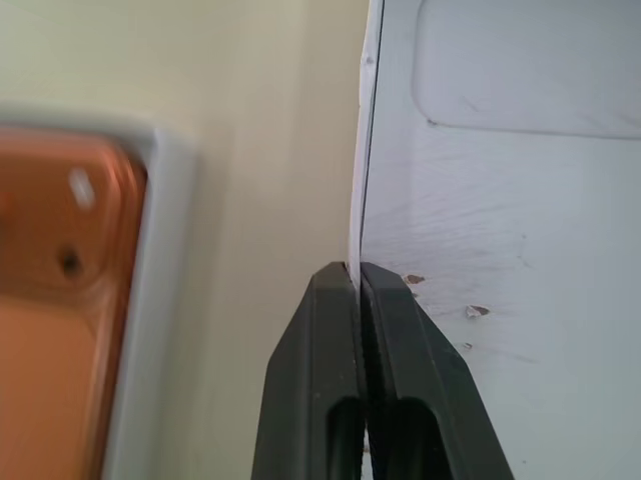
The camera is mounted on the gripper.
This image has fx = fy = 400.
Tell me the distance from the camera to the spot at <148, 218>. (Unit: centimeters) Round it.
10 cm
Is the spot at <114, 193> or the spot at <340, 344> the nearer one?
the spot at <340, 344>
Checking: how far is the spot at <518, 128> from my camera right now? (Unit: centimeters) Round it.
11 cm
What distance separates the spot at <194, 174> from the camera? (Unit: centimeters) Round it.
12 cm
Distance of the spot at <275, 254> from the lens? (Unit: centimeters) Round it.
11 cm
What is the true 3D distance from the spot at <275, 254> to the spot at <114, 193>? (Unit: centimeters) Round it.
4 cm
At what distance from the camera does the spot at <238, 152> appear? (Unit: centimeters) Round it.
12 cm
